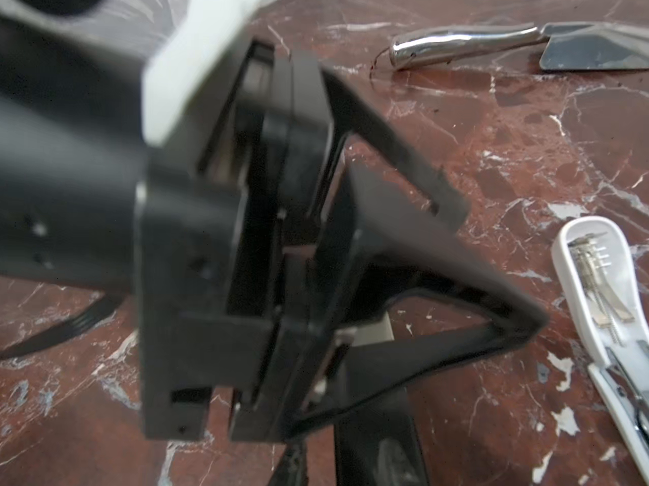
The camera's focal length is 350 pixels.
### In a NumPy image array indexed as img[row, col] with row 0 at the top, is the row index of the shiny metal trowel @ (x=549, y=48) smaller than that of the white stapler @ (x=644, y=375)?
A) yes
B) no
A)

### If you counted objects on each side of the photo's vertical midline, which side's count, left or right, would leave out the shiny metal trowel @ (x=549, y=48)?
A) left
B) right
A)

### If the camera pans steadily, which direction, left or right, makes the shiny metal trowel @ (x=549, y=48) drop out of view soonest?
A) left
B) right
A)

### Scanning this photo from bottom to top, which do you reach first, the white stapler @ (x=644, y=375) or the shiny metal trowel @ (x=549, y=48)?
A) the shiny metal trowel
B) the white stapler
B)

